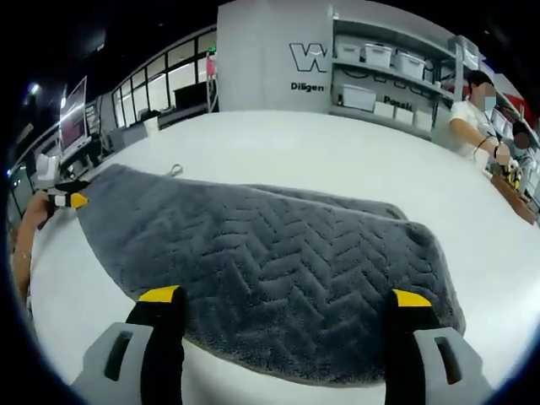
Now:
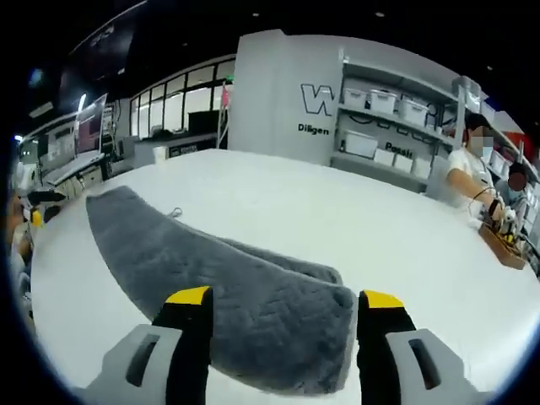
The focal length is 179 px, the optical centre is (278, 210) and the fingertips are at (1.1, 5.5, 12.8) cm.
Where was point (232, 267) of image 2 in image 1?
[268, 215]
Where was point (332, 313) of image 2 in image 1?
[416, 256]
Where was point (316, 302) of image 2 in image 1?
[394, 244]
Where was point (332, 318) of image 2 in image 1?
[419, 262]
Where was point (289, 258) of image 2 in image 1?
[334, 196]
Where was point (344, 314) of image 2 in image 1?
[429, 254]
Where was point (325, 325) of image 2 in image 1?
[415, 272]
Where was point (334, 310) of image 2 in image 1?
[416, 251]
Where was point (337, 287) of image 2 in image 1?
[407, 223]
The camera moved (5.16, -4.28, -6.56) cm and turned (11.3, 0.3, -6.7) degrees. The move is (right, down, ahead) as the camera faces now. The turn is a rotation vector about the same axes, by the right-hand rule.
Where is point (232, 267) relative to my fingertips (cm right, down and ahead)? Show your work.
Same point in image 1: (268, 215)
Lens distortion: too large to triangulate
Estimated depth ≈ 23.6 cm
Right of the camera ≈ -6.5 cm
Down from the camera ≈ 8.1 cm
Offset = (right, down, depth) − fingertips = (-6.5, 8.1, 23.6) − (1.1, 5.5, 12.8) = (-7.6, 2.6, 10.8) cm
If I closed now, would that point be between the fingertips? no
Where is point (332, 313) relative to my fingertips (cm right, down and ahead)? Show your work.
Same point in image 1: (416, 256)
Lens distortion: too large to triangulate
Estimated depth ≈ 17.5 cm
Right of the camera ≈ 6.1 cm
Down from the camera ≈ 11.9 cm
Offset = (right, down, depth) − fingertips = (6.1, 11.9, 17.5) − (1.1, 5.5, 12.8) = (5.0, 6.4, 4.7) cm
If I closed now, would that point be between the fingertips? no
